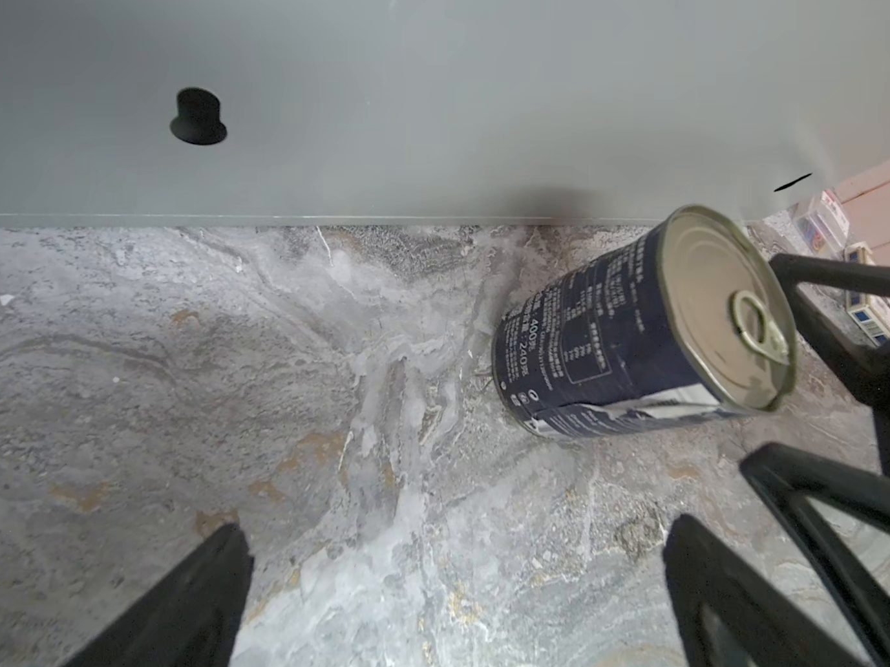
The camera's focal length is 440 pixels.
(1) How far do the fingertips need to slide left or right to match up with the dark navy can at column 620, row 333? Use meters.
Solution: Right by 0.062 m
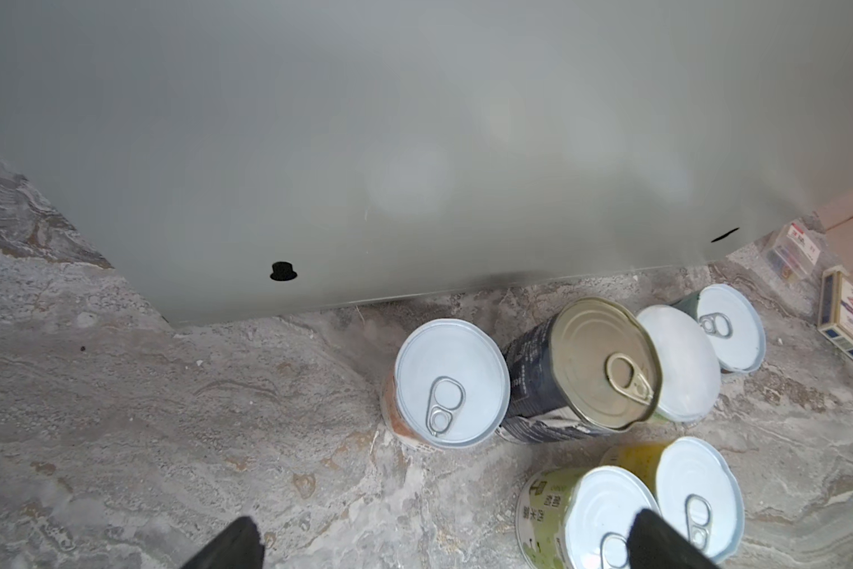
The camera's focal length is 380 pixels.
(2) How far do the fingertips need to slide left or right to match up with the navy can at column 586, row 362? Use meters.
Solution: Right by 0.082 m
